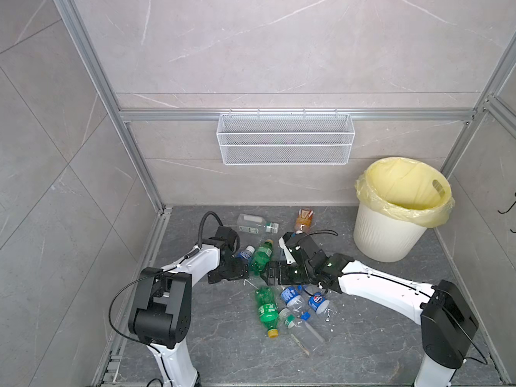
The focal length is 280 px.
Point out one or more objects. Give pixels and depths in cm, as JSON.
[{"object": "amber tea bottle", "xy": [304, 216], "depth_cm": 112.2}]
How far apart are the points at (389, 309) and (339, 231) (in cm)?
35.7
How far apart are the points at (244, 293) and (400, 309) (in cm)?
57.4
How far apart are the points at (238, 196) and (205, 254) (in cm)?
63.2
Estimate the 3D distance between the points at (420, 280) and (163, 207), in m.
1.094
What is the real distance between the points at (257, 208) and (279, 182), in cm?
15.0
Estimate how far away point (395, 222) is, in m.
0.844
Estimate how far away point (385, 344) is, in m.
0.858
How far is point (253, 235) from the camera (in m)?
1.128
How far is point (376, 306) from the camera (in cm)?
93.8
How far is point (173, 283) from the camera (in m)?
0.508
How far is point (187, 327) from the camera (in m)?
0.541
